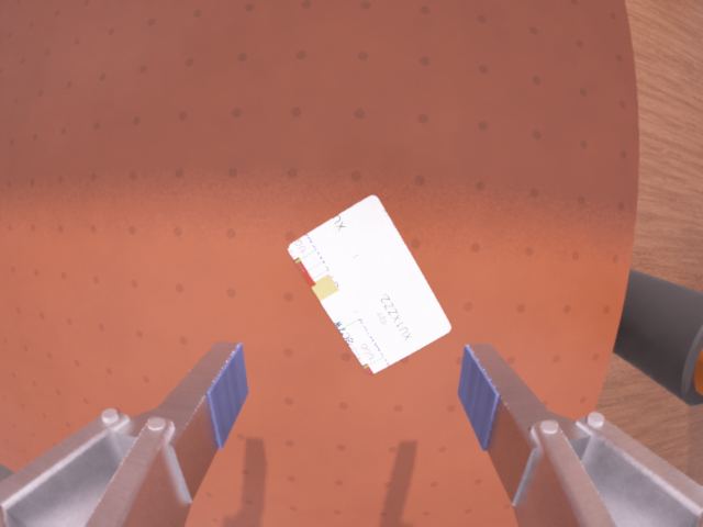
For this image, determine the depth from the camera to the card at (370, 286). 19.2 centimetres
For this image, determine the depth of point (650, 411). 118.0 centimetres
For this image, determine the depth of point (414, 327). 19.5 centimetres
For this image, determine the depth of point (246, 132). 17.9 centimetres
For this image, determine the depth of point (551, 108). 17.2 centimetres
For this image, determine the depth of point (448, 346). 19.8 centimetres
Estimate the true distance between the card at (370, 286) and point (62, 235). 20.8 centimetres
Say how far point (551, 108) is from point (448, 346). 15.0 centimetres
